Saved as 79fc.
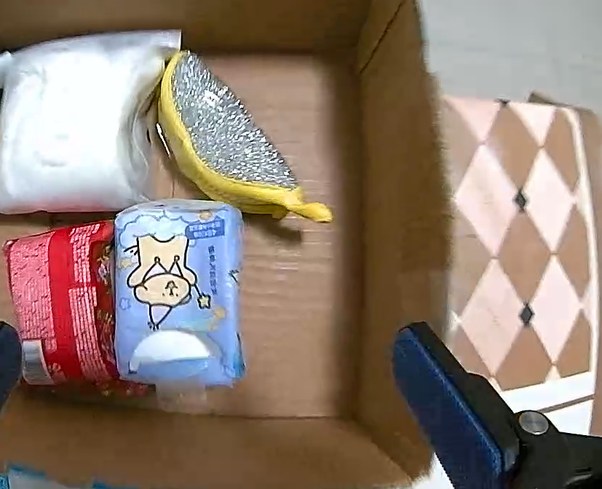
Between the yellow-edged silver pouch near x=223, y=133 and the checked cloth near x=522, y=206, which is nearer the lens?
the yellow-edged silver pouch
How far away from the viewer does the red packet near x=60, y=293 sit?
22.0 cm
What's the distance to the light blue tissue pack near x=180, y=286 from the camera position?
22.7 cm
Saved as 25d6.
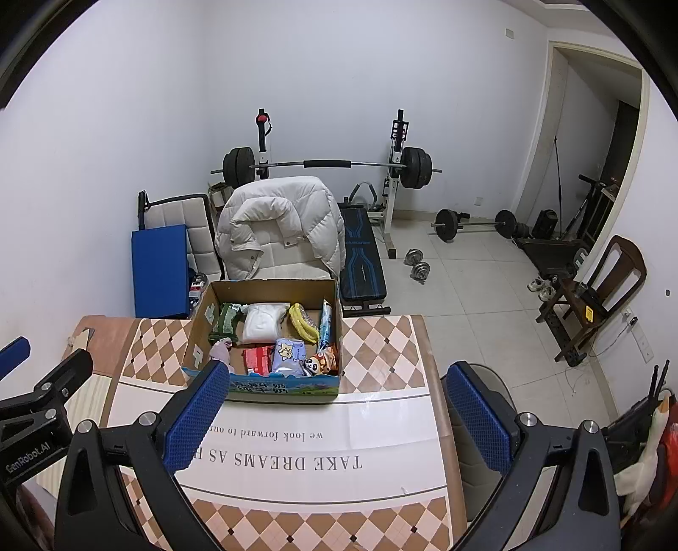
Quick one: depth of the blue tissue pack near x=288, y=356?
56.2 cm
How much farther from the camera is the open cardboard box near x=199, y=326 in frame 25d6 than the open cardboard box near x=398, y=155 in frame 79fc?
33.3 cm
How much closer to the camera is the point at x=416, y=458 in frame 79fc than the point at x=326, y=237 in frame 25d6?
99.5 cm
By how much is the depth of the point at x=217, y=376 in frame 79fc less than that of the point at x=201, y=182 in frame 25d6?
142.5 cm
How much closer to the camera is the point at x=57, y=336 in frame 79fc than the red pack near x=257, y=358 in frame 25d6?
34.1 cm
